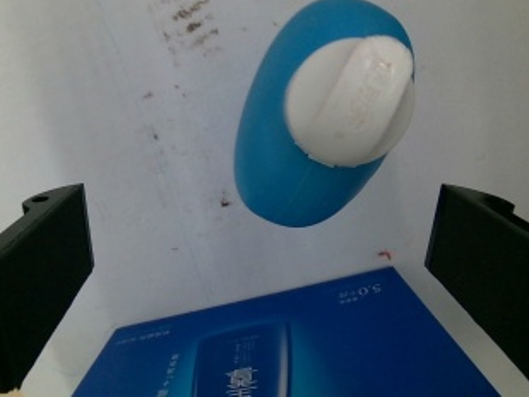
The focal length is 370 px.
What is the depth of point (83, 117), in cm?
29.9
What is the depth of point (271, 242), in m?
0.311
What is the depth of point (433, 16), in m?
0.266
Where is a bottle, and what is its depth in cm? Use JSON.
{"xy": [320, 125], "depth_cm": 9.5}
